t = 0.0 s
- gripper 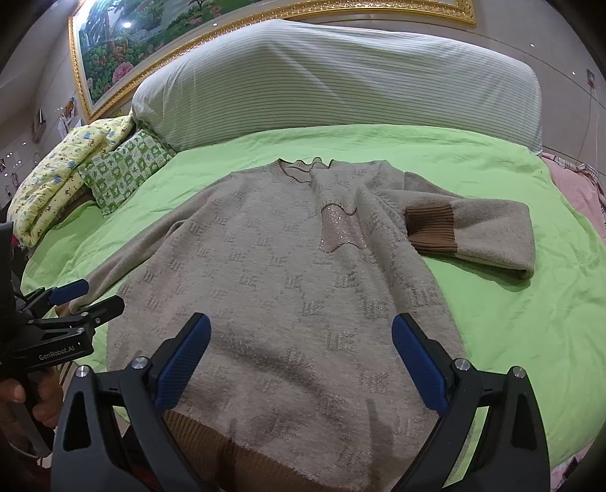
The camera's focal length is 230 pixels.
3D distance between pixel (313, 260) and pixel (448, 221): 0.178m.
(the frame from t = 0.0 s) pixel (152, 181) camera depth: 0.593m.
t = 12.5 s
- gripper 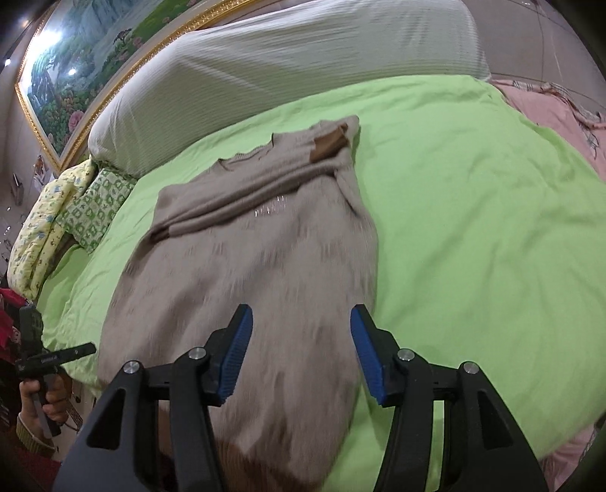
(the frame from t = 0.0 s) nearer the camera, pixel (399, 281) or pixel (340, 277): Pixel (399, 281).
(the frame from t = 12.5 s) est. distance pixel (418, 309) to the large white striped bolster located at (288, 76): 0.568m.
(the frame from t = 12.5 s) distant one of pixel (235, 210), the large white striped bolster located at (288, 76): The large white striped bolster located at (288, 76).
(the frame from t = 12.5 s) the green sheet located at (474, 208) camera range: 0.176m.
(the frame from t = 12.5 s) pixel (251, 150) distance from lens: 0.469m.
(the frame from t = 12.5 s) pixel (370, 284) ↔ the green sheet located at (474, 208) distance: 0.131m.
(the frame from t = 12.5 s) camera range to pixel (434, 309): 0.141m.
